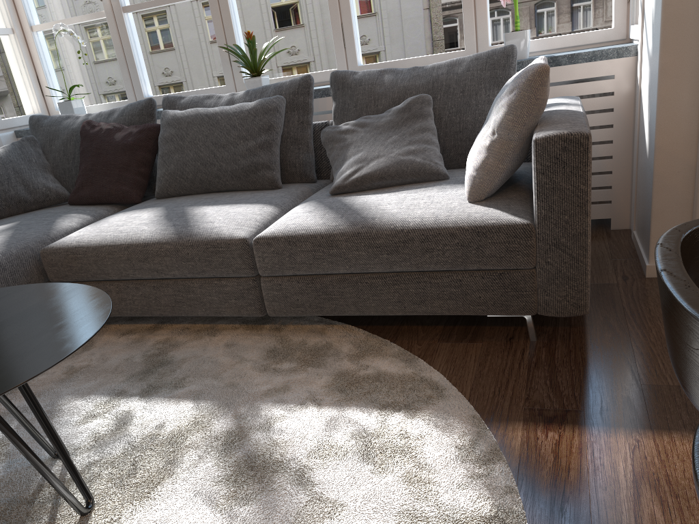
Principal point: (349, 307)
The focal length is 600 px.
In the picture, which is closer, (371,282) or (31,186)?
(371,282)

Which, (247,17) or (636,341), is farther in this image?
(247,17)

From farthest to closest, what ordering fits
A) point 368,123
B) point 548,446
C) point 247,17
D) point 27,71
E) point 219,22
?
point 247,17
point 27,71
point 219,22
point 368,123
point 548,446

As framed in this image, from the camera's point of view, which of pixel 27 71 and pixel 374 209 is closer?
pixel 374 209

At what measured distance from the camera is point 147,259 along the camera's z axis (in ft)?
7.41

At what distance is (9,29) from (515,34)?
3006 mm

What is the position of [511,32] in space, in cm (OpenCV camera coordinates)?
(74, -126, 277)

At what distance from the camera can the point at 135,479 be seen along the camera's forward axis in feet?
5.08

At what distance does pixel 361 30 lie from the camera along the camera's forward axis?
5441 centimetres

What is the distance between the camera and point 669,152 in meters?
2.12

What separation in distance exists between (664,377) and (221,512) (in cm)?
122

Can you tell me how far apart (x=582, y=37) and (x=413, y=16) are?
55.4 m

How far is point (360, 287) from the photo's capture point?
204cm

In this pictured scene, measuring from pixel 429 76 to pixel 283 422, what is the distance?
166 centimetres

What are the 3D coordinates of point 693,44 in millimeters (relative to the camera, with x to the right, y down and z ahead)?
(1122, -858, 1970)

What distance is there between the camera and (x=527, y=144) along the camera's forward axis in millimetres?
1966

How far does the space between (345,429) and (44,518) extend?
0.77m

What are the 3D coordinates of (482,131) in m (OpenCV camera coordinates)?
(0.45, -0.59, 2.03)

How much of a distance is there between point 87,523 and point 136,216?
1.48 m

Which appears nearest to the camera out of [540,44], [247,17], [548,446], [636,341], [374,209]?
[548,446]

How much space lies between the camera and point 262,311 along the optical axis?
2.22 meters

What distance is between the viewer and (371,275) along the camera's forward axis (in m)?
2.03

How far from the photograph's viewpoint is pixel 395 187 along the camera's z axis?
2.34 m
